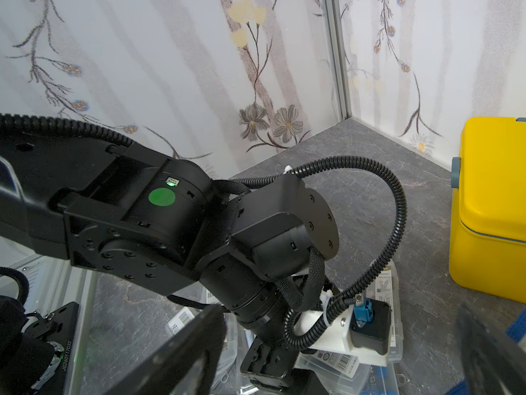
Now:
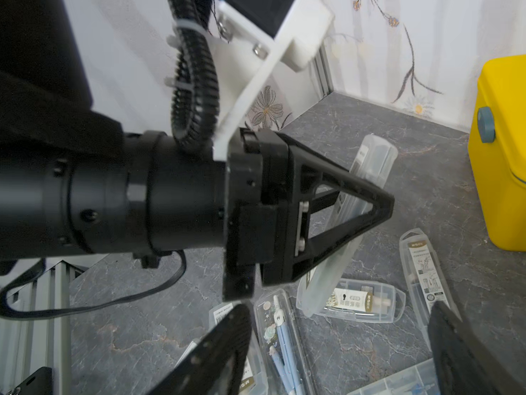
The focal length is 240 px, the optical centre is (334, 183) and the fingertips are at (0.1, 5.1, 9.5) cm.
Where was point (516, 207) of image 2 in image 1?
[463, 247]
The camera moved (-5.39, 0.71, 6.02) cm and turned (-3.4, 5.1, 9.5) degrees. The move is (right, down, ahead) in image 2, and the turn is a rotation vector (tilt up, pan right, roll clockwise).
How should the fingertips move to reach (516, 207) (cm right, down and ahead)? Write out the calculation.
Same point in image 1: (463, 247)
Lens distortion: small
Corrected for the turn = (463, 247) rotated by (3.4, -5.1, -9.5) degrees = (443, 210)
Disparity in x = 443 − 516 = -73 px
Pixels from centre = 443 − 334 = 109 px
Depth = (focal length × move right − pixels from centre × move ahead) / disparity = (240 × (-5.39) − 109 × 6.02) / (-73) = (-1293.6 − 656.18) / (-73) = -1949.78 / (-73) = 26.7 cm
Right of the camera ≈ 20.2 cm
Down from the camera ≈ 2.5 cm
From the fingertips = (right, down, depth) − fingertips = (20.2, 2.5, 26.7) − (0.1, 5.1, 9.5) = (20.1, -2.6, 17.2) cm
Between the fingers? no
